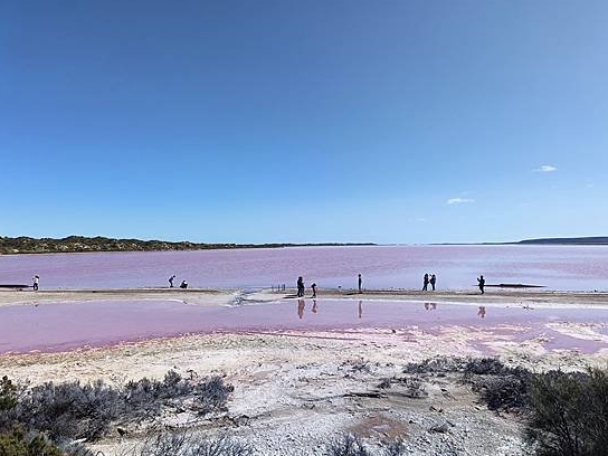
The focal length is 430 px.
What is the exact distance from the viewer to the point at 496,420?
307 inches

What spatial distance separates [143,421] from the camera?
7.84 metres

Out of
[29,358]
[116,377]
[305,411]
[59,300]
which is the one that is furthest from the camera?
[59,300]

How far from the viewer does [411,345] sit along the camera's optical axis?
51.6 ft

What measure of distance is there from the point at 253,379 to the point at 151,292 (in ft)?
87.2

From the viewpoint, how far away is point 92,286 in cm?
3929

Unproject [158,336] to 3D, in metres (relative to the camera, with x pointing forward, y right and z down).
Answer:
(18.12, -6.24, 4.68)

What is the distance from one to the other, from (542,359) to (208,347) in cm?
1110

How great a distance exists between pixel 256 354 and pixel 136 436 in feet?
22.7

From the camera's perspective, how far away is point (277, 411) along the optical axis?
8.44m

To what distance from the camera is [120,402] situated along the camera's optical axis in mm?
8268

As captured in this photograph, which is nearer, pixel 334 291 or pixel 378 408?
pixel 378 408

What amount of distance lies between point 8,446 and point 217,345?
11039mm

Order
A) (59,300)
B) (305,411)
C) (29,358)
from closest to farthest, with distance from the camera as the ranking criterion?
1. (305,411)
2. (29,358)
3. (59,300)

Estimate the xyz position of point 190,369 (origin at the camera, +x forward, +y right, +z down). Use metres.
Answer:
(12.03, -3.22, 4.03)

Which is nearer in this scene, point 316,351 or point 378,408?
point 378,408

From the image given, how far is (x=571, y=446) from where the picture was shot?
484 cm

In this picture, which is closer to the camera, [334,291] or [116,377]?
[116,377]

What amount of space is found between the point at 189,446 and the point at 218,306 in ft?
75.2

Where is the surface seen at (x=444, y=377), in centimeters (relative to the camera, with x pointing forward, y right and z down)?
(1049, 347, 370)

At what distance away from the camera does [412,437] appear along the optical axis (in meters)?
7.16

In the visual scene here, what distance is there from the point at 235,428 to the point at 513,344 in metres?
12.5

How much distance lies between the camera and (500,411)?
26.9ft
